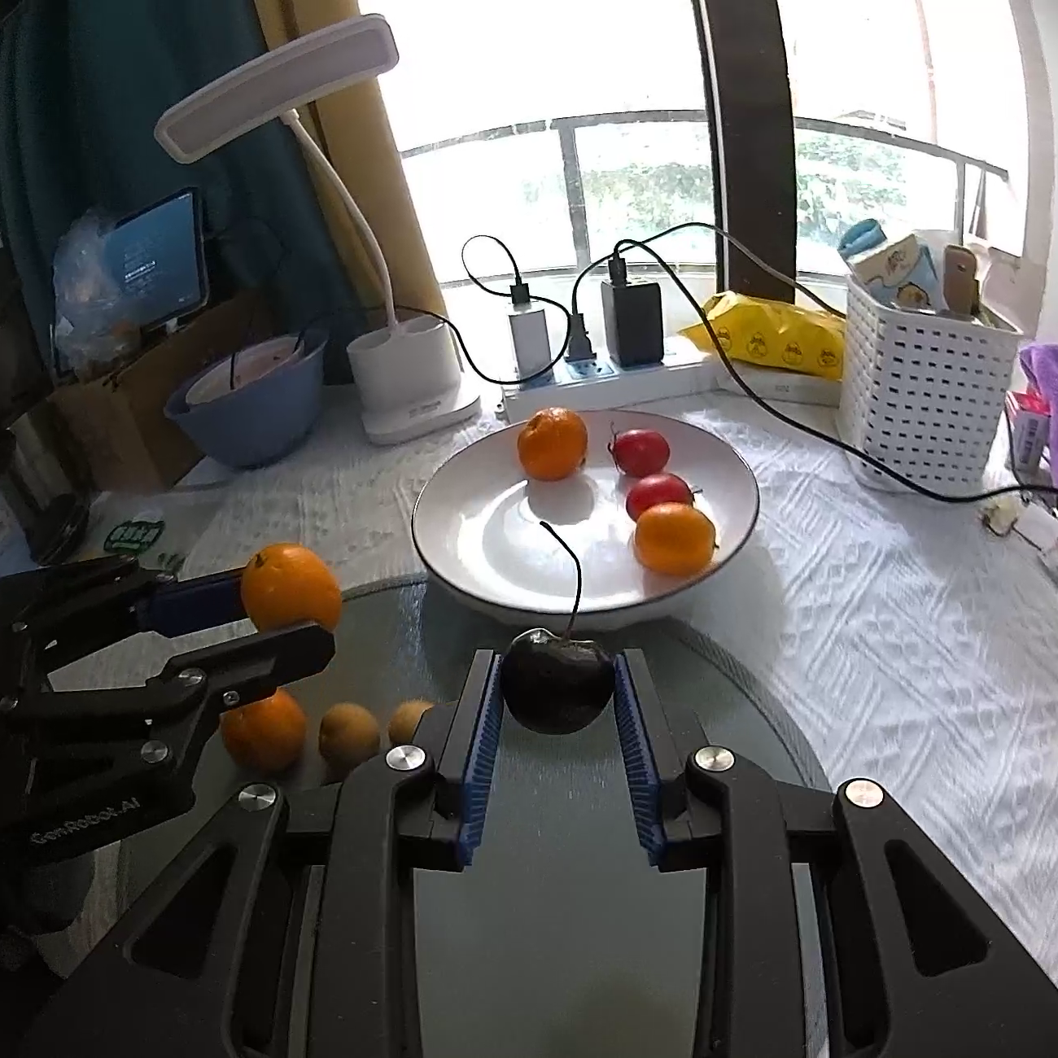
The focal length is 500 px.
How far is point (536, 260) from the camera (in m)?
1.64
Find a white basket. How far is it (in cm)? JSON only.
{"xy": [927, 383], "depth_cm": 21.2}
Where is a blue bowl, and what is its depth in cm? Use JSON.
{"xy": [267, 417], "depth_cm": 35.3}
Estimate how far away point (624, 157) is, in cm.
133.9
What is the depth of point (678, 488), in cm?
24.1
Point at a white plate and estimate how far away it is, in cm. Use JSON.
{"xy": [479, 538], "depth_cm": 27.1}
